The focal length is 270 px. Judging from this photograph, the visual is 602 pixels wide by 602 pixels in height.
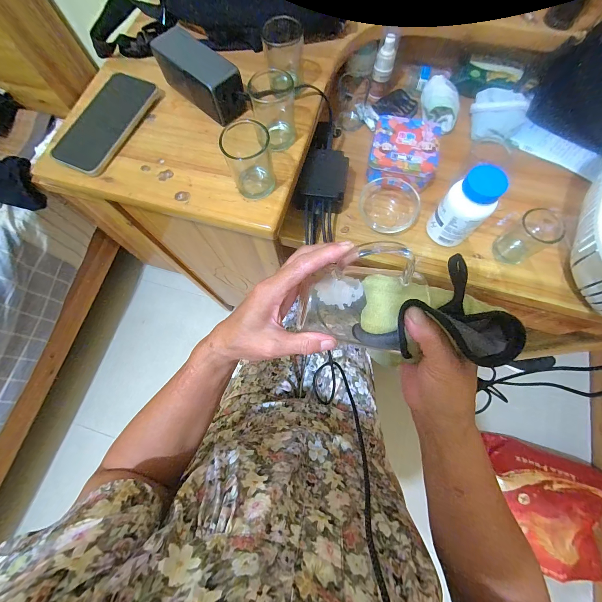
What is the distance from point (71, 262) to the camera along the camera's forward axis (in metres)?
0.840

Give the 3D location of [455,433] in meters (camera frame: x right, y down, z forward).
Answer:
(0.137, 0.117, 0.239)

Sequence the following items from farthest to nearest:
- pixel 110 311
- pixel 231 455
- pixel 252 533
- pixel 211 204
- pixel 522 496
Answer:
pixel 110 311
pixel 522 496
pixel 211 204
pixel 231 455
pixel 252 533

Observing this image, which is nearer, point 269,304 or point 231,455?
point 269,304

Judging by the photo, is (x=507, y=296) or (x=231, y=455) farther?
(x=507, y=296)

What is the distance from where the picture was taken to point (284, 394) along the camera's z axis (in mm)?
544

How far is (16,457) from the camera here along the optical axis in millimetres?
860

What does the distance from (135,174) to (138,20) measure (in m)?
0.339

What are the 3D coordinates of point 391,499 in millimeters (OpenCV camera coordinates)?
(109, 238, 323)

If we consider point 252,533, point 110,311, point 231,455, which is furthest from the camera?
point 110,311

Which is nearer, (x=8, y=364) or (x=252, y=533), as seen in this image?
(x=252, y=533)

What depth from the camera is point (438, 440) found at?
9.92 inches

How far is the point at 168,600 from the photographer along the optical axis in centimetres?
16.9

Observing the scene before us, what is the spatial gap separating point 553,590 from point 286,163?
1.514m

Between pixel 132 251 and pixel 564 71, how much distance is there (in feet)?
4.228

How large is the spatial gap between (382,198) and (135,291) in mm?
1120

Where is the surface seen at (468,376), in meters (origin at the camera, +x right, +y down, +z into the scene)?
(0.143, 0.064, 0.230)

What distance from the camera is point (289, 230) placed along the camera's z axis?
44.3 centimetres

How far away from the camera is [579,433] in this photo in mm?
960

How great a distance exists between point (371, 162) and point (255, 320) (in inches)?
12.58

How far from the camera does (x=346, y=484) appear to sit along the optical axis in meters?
0.318

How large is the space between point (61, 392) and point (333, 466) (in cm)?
109.7

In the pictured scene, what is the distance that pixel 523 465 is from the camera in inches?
33.75
